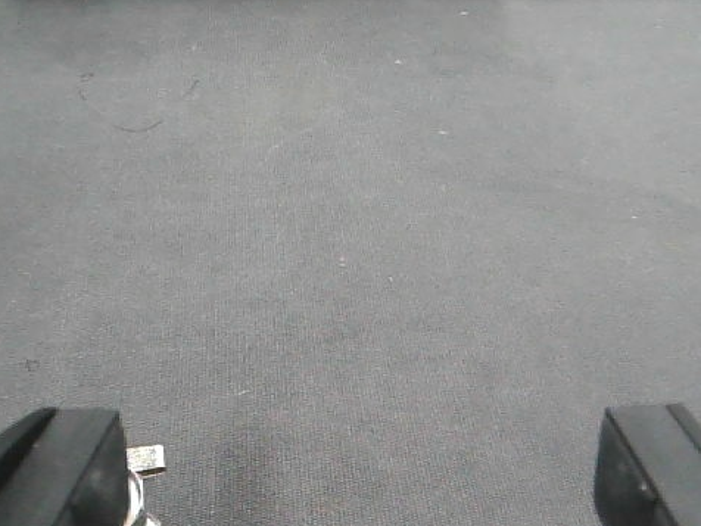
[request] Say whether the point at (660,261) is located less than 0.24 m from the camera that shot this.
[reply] No.
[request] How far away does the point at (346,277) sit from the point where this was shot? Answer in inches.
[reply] 20.0 in.
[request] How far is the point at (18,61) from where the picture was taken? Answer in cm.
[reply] 68.7 cm.
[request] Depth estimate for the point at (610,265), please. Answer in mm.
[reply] 523 mm.
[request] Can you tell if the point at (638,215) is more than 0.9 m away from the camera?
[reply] No.
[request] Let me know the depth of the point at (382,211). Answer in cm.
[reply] 55.8 cm.
